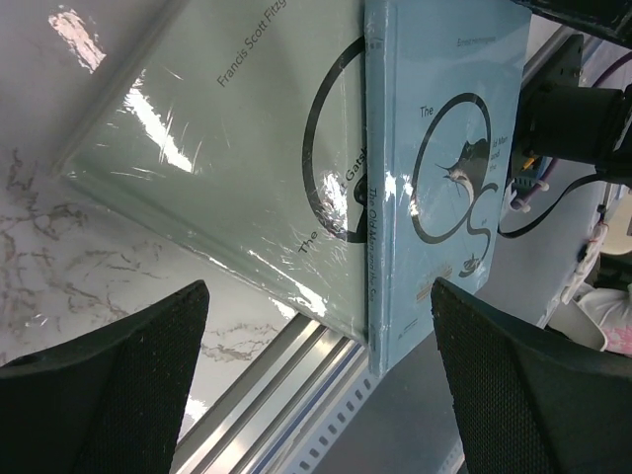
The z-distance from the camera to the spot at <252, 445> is 241 millimeters.
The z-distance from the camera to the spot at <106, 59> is 123 millimeters.
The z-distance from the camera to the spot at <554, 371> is 68 millimeters.
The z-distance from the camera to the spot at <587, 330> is 2402 millimeters.
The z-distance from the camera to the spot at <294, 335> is 236 millimeters.
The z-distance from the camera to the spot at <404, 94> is 180 millimeters.
